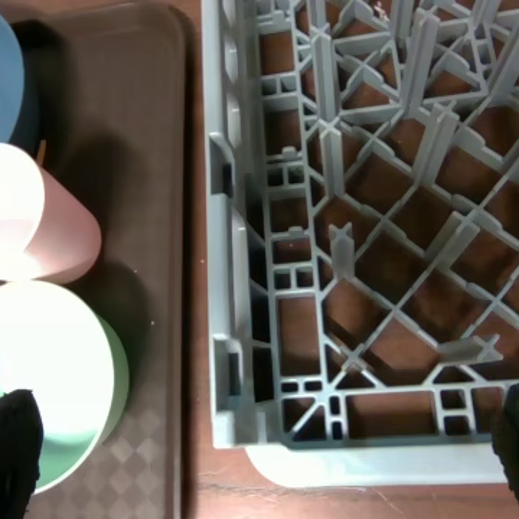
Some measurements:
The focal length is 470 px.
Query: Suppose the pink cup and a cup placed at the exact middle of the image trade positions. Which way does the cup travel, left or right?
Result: left
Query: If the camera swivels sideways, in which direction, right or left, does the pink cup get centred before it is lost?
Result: left
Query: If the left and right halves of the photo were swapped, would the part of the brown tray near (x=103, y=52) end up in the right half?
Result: yes
